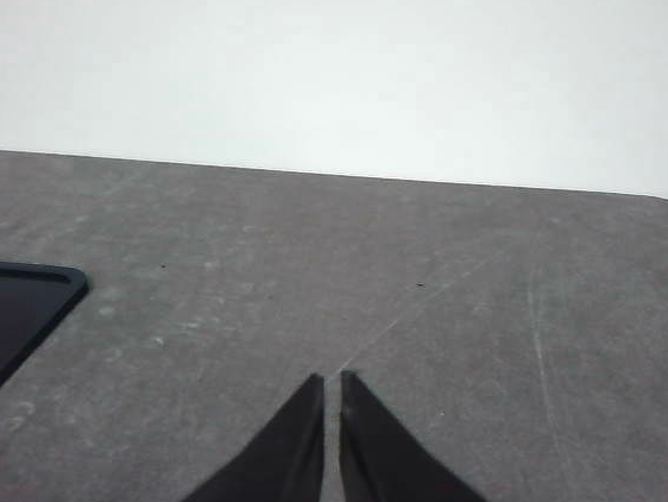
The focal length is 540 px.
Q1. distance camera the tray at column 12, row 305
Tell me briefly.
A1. Maybe 15.5 inches.

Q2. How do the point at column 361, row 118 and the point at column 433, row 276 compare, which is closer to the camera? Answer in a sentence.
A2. Pretty sure it's the point at column 433, row 276.

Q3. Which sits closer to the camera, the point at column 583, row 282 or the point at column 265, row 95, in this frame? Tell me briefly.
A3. The point at column 583, row 282.

